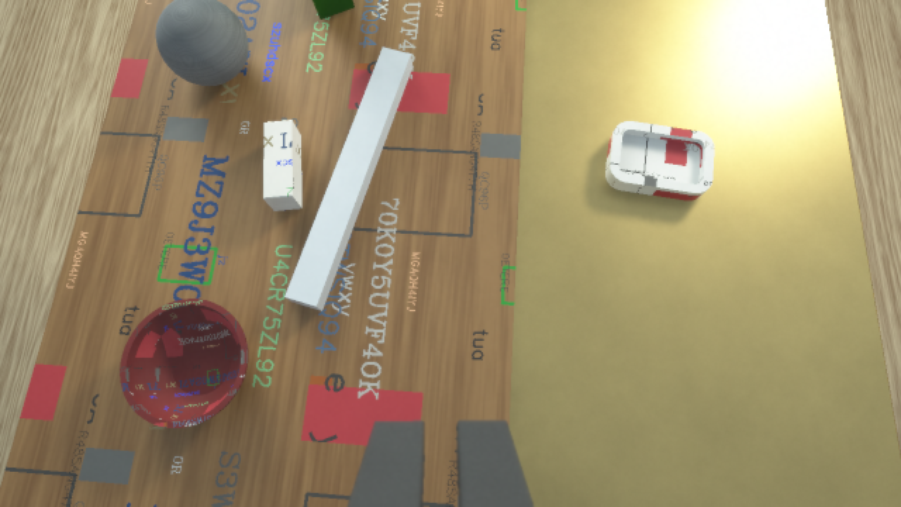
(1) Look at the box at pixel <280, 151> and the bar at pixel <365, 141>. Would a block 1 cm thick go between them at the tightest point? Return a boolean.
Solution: True
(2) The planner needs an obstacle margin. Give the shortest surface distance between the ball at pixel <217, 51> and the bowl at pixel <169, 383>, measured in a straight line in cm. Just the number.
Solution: 17
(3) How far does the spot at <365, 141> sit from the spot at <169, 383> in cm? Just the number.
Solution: 22
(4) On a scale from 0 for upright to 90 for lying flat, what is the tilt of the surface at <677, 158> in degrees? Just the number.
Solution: 90
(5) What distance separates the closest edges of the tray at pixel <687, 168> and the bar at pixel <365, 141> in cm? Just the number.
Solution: 17
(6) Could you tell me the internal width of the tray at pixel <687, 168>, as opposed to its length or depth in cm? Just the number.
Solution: 4
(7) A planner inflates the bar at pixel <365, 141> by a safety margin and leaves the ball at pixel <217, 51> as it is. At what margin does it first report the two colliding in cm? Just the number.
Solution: 10
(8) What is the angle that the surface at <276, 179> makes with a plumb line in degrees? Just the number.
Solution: 90
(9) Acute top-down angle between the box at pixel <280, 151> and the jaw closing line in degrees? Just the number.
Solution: 85
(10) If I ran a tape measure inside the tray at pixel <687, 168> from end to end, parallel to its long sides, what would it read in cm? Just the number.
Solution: 6
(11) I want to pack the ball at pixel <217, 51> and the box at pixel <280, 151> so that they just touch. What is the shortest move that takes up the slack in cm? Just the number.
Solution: 5
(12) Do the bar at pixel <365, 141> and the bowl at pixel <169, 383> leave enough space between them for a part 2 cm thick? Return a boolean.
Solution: True
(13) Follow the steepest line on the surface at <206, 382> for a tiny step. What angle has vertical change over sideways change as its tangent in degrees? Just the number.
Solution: 0
